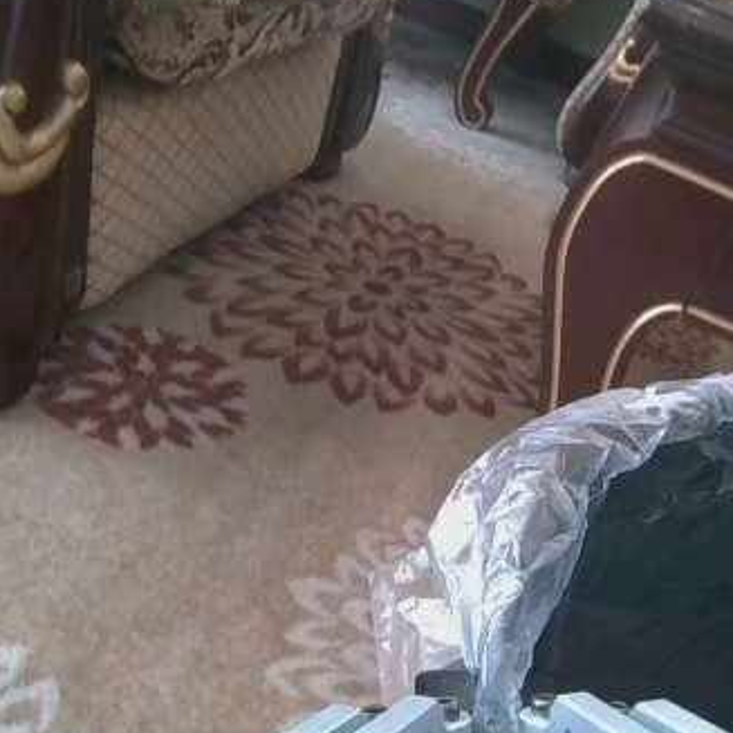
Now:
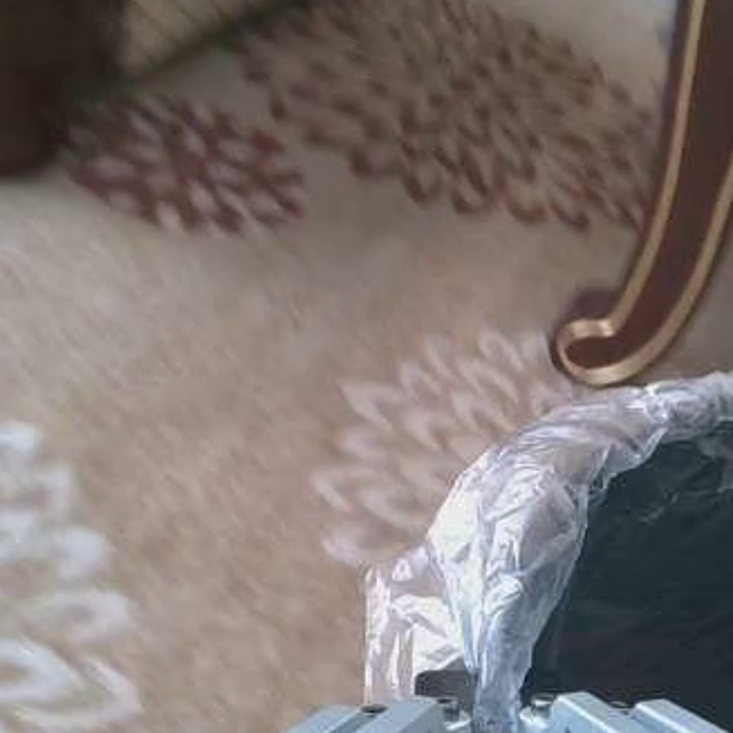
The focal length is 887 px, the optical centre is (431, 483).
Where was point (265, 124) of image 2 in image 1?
[207, 341]
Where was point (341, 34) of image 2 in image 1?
[270, 251]
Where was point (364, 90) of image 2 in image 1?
[292, 301]
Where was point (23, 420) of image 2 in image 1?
[9, 639]
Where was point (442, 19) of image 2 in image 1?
[358, 227]
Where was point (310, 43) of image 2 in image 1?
[243, 262]
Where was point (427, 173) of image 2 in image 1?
[351, 374]
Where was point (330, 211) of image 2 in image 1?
[268, 419]
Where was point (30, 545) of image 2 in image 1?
out of view
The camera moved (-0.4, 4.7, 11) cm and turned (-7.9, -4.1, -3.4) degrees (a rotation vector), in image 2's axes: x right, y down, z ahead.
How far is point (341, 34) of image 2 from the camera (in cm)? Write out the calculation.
In image 1: (270, 251)
Lens distortion: small
Without the rotation = (270, 251) rotated by (7.9, 4.1, 3.4) degrees = (347, 110)
Parallax in y = 110 - 34 = 76 px
Pixels from centre = 110 - 483 = -373 px
Depth = (focal length × move down - pixels from centre × move ahead) / parallax = (887 × 4.7 - (-373) × 11) / 76 = (4168.9 - (-4103)) / 76 = 8271.9 / 76 = 108.8 cm
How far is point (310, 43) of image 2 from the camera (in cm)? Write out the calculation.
In image 1: (243, 262)
Lens distortion: small
Without the rotation = (243, 262) rotated by (7.9, 4.1, 3.4) degrees = (319, 121)
Parallax in y = 121 - 43 = 78 px
Pixels from centre = 121 - 483 = -362 px
Depth = (focal length × move down - pixels from centre × move ahead) / parallax = (887 × 4.7 - (-362) × 11) / 78 = (4168.9 - (-3982)) / 78 = 8150.9 / 78 = 104.5 cm
